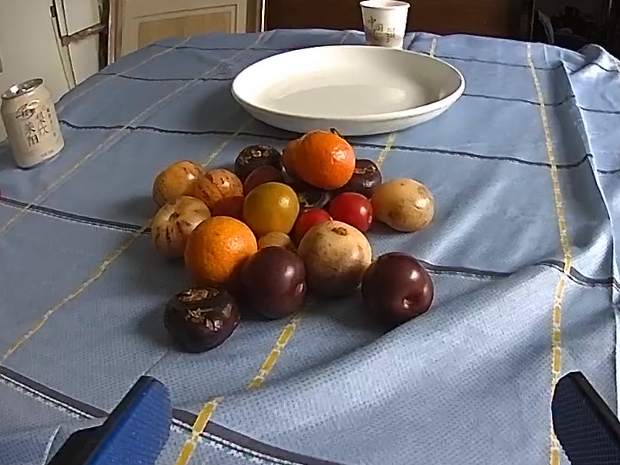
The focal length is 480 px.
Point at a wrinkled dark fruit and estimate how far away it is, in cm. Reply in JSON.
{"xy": [202, 318], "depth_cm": 23.7}
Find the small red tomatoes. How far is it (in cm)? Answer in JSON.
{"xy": [350, 210], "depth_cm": 32.5}
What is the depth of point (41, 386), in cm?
20.9
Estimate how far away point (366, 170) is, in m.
0.373
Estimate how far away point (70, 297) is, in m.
0.281
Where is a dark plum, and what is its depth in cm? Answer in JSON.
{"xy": [397, 289], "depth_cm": 25.4}
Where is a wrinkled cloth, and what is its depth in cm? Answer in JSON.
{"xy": [616, 260], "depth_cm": 30.7}
